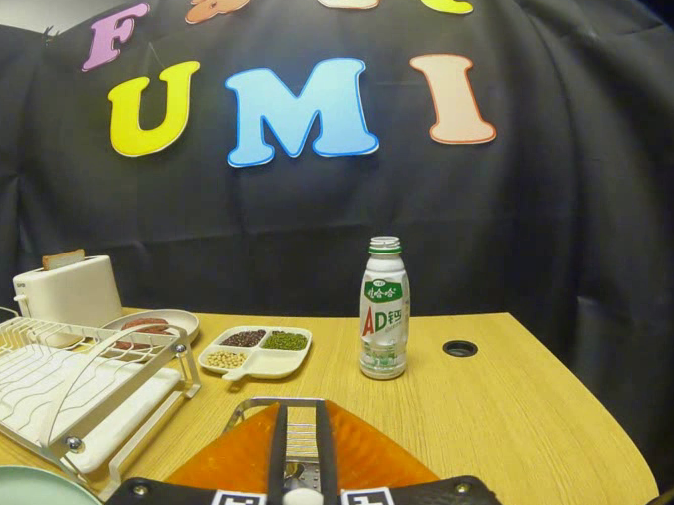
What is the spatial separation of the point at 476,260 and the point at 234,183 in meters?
0.591

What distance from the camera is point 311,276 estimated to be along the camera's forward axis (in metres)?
0.728

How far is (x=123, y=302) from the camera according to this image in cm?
75.4

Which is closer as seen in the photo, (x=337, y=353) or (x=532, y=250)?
(x=337, y=353)

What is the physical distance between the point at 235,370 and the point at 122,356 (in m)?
0.181

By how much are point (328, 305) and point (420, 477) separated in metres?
0.667

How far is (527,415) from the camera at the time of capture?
26.7 centimetres

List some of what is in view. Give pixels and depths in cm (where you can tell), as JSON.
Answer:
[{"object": "white dish rack", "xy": [57, 382]}, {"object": "white toaster", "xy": [69, 292], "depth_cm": 44.5}, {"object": "wooden table", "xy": [516, 424], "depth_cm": 25.6}, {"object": "capped drink bottle", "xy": [384, 308], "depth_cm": 36.9}]

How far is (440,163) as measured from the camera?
0.689 metres

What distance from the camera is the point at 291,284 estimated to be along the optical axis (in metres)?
0.732

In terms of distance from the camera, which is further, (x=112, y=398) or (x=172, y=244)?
(x=172, y=244)

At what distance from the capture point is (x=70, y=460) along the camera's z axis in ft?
0.492

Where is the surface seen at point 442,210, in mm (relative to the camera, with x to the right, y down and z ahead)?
(236, -110, 699)

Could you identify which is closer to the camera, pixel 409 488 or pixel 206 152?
pixel 409 488

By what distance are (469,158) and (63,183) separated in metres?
1.129

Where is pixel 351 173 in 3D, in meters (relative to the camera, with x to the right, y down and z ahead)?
(0.035, -0.201, 0.702)

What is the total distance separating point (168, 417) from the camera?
11.04 inches

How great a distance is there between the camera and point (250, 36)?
0.672m
